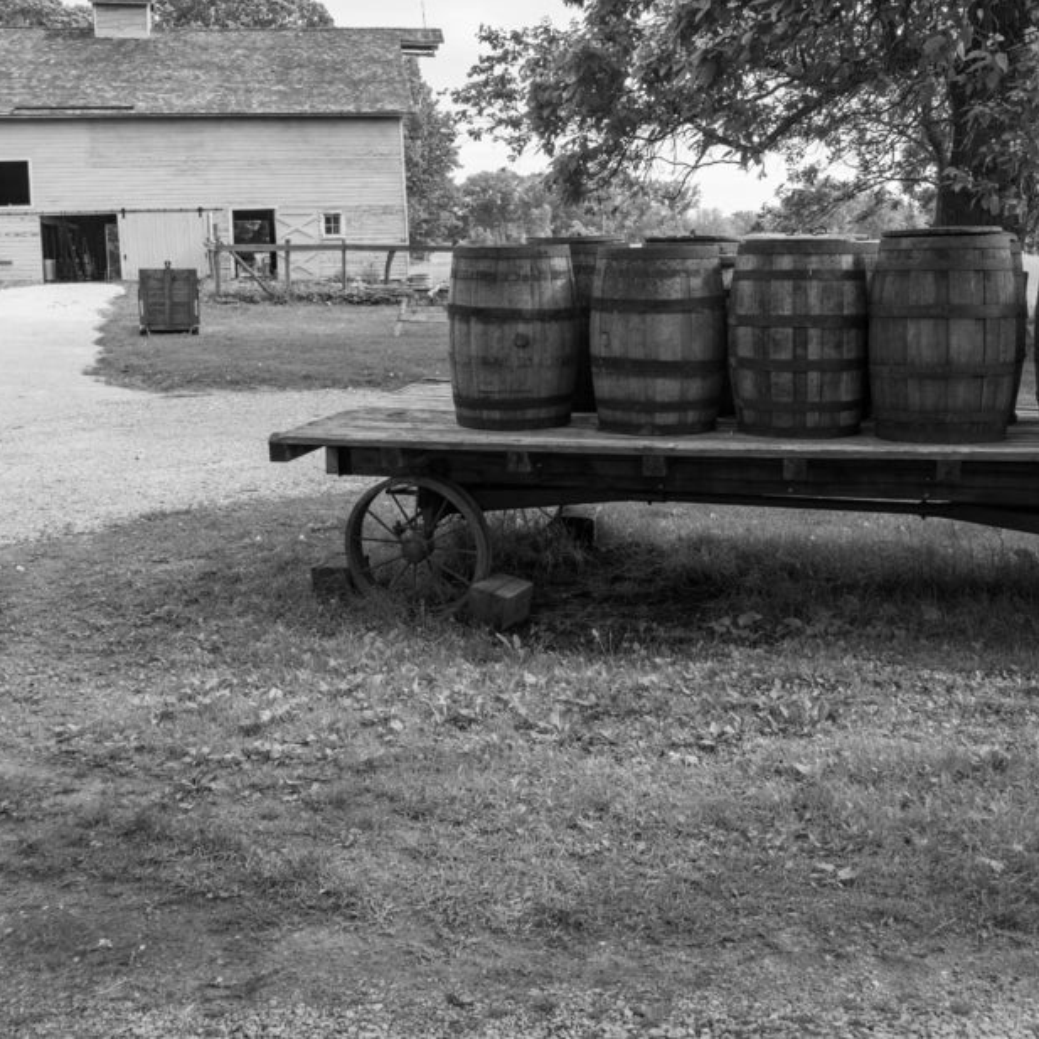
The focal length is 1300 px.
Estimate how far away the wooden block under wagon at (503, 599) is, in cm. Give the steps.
Edge pixels: (464, 603), (533, 603)
Actual size ≈ 31.4 cm
Apparent size = 533 - 464 = 69 px
Depth = focal length · actual size / apparent size = 1300 · 31.4 / 69 = 591.6 cm
